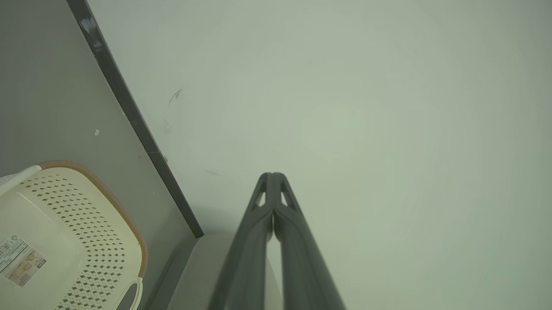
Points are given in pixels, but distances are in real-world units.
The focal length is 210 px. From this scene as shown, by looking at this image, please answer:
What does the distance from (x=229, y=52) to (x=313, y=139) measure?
295 mm

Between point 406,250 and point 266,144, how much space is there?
0.643m

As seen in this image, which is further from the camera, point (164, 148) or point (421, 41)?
point (164, 148)

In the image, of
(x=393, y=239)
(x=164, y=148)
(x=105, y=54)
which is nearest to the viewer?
(x=105, y=54)

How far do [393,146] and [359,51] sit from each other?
0.259m

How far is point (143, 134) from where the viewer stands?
1.980 ft

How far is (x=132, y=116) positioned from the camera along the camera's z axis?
57.5 cm

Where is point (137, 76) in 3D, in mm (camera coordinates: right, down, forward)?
(-344, -183, 519)

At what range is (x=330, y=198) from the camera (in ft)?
2.183

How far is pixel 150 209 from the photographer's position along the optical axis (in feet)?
2.072

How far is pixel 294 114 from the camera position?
21.13 inches

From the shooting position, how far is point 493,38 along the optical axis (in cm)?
39.4

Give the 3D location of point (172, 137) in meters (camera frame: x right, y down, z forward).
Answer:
(-0.294, -0.034, 0.605)

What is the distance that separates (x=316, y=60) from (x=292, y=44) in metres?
0.065

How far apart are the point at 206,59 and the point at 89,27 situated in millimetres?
279

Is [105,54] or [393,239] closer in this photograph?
[105,54]

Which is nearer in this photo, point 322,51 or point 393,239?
point 322,51

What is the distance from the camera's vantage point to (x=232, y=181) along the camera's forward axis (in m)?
0.673

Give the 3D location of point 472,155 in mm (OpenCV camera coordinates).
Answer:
(511, 16, 530)

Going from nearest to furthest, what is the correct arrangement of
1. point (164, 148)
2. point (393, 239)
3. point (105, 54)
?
point (105, 54)
point (164, 148)
point (393, 239)

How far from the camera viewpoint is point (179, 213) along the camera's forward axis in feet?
2.488

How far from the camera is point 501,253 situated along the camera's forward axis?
707 mm

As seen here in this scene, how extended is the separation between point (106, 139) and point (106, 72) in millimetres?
169
